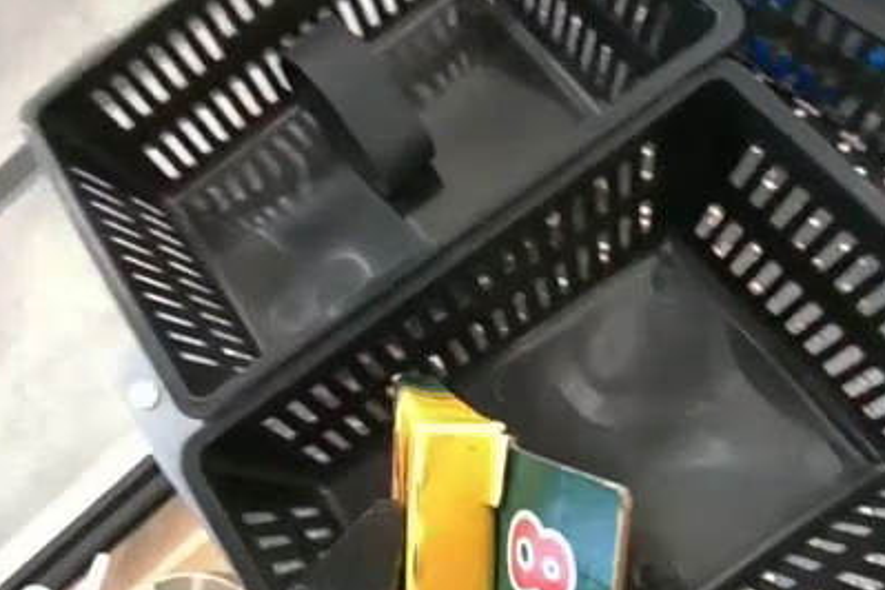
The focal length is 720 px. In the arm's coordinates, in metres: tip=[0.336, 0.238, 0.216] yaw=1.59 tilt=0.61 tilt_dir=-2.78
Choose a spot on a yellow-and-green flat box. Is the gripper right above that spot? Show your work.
Yellow-and-green flat box: pixel (511, 557)
Going straight down, the gripper lands at: (488, 542)
Error right in the picture ≈ 0.012 m
Error up in the picture ≈ -0.005 m
Picture right, in the arm's axes = (cos(yaw), sin(yaw)) = (cos(1.59), sin(1.59)) = (-0.019, 1.000)
Picture up, in the arm's axes = (-sin(yaw), cos(yaw)) = (-1.000, -0.019)
Move = error right × picture right + error up × picture up = 0.012 × (-0.019, 1.000) + (-0.005) × (-1.000, -0.019) = (0.005, 0.012) m
Target = tip + move = (0.336, 0.238) + (0.005, 0.012) = (0.341, 0.250) m
Length of the move = √(0.005² + 0.012²) = 0.013 m
Lined up (within 0.02 m)? 0.013 < 0.02, so yes
